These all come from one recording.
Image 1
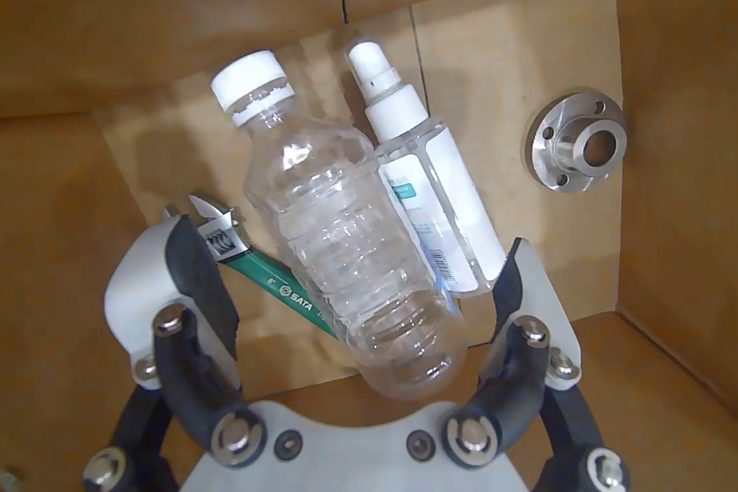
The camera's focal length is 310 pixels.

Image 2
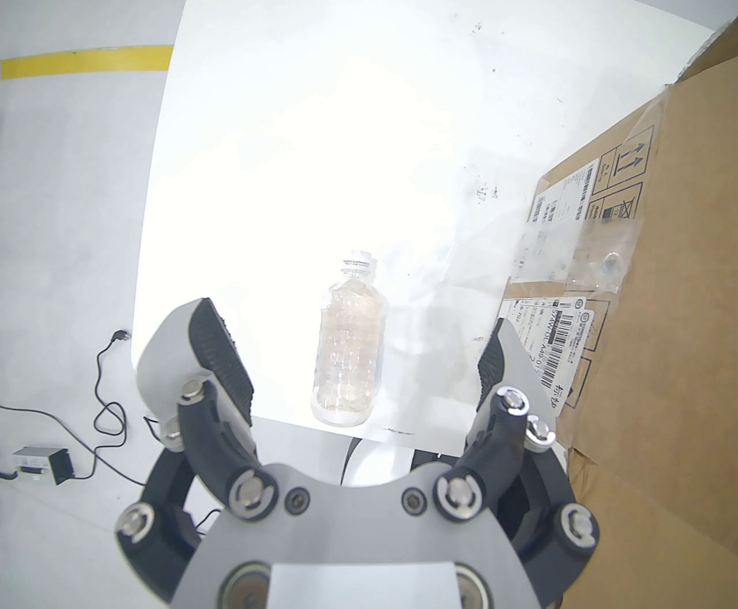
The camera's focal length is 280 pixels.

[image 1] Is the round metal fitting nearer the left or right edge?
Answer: right
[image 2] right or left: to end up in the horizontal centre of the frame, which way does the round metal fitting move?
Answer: right
